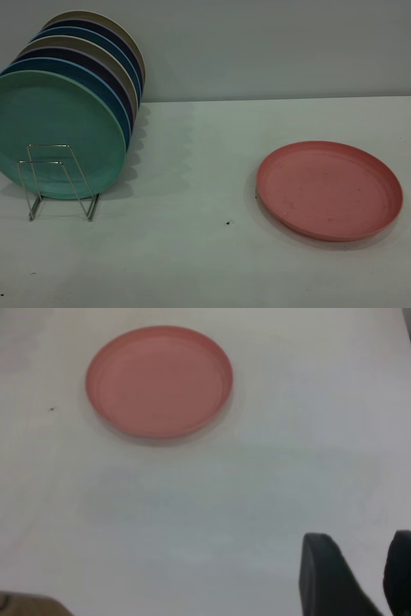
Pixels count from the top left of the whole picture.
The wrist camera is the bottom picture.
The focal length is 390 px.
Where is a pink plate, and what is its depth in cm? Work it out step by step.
Position in the image: (160, 380)
Endpoints: (85, 382), (232, 382)
Span in the image = 232 - 85 = 147 px
True span ≈ 20.4 cm
Distance from the camera = focal length × true span / span in the image = 390 × 20.4 / 147 = 54.1 cm
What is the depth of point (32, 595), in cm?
40.8
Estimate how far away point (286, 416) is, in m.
0.53
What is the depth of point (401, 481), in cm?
47.8
